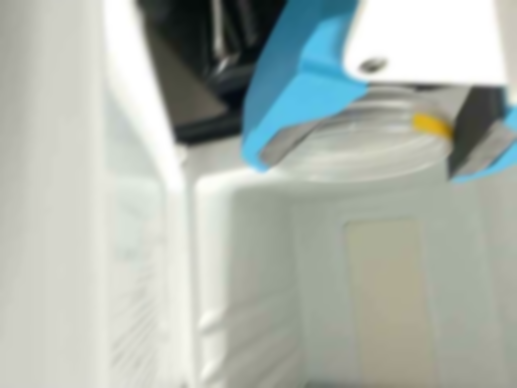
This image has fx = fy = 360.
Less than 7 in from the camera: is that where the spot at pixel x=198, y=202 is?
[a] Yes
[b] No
b
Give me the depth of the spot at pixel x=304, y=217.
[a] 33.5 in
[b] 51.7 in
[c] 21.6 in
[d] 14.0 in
c
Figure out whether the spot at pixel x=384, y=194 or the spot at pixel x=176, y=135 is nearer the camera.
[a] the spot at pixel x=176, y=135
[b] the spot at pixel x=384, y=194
a
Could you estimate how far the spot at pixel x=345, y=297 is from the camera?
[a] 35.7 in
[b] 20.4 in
b
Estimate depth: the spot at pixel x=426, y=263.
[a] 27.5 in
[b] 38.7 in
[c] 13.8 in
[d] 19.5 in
d
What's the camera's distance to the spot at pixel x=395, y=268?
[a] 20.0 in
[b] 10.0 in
a
